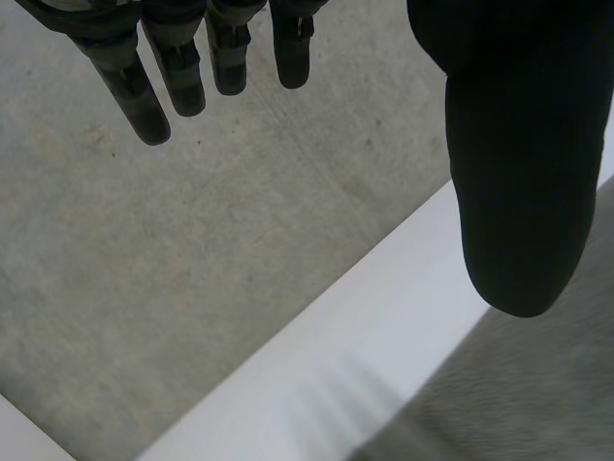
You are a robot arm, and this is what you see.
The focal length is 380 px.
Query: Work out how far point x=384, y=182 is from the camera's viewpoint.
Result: 683 mm.
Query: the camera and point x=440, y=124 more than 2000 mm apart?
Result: No.
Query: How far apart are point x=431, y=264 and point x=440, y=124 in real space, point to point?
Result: 341 mm.
